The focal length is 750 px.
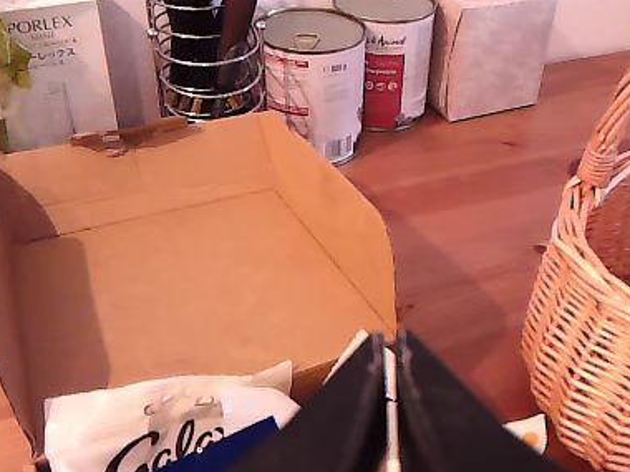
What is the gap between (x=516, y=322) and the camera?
522 mm

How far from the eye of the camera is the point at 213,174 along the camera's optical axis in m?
0.567

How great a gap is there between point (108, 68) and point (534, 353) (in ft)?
1.374

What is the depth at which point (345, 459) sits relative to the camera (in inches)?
3.56

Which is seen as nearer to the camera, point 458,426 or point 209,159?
point 458,426

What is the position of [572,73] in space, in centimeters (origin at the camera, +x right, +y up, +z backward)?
(30.1, 18.9, -85.0)

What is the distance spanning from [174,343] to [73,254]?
123mm

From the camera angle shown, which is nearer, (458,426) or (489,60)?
(458,426)

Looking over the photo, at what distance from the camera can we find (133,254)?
51.4cm

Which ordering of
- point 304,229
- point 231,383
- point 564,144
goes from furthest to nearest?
point 564,144 > point 304,229 > point 231,383

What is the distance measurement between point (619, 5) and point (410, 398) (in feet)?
2.884

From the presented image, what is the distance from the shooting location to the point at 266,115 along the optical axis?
1.842 feet

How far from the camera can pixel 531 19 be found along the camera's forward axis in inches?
28.07

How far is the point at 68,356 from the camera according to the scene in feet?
1.421

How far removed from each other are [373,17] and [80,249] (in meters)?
0.337

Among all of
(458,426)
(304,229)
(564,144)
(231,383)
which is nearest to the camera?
(458,426)

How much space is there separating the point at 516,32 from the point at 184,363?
0.481 m

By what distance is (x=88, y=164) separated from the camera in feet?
1.789

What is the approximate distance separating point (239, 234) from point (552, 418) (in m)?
0.237

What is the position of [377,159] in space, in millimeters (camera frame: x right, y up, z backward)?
(58, 72, -700)

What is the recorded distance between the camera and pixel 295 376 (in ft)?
1.326

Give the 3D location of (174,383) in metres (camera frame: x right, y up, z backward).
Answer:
(-0.067, -0.071, -0.373)

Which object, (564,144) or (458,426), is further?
(564,144)
